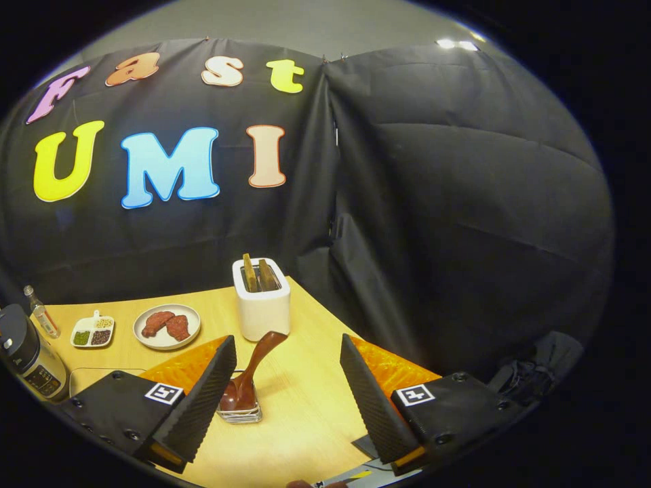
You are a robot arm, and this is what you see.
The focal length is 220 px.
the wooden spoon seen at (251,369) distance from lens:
26.3 cm
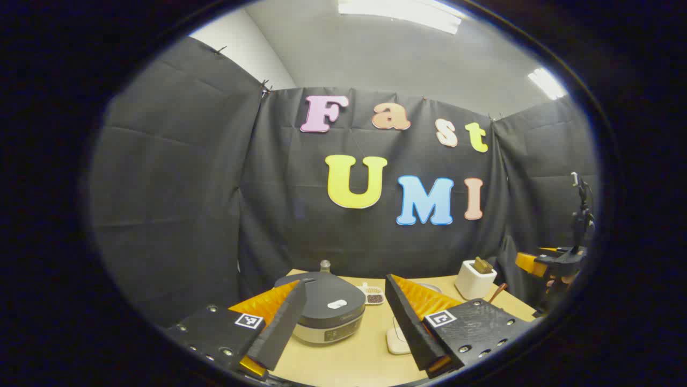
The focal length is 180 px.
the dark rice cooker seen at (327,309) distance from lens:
34.9 cm
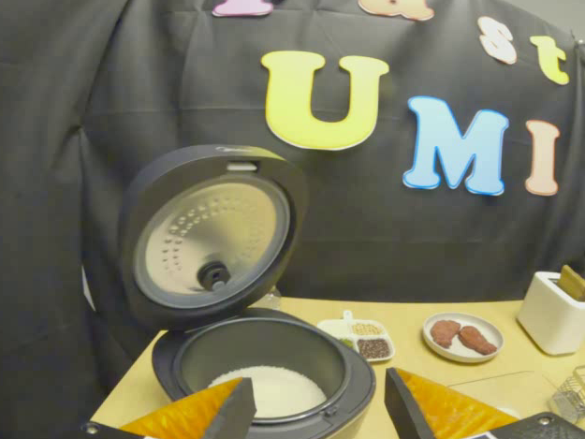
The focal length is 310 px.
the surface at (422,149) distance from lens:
77.5 cm
